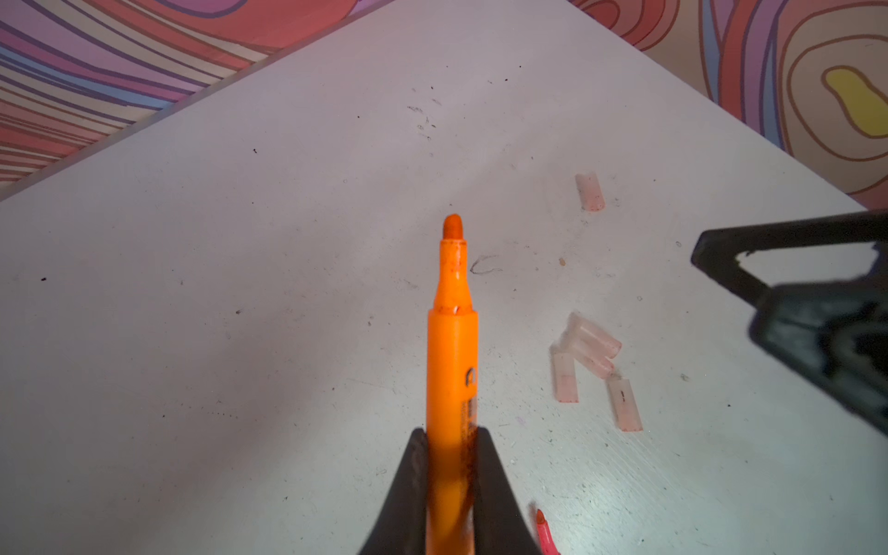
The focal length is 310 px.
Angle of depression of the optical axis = 68°
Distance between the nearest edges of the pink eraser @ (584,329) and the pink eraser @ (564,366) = 22 millimeters
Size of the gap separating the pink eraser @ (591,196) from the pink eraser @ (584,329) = 107 millimeters
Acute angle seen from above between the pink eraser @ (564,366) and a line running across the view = 89°
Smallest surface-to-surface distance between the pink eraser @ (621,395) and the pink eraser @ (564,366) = 31 millimeters
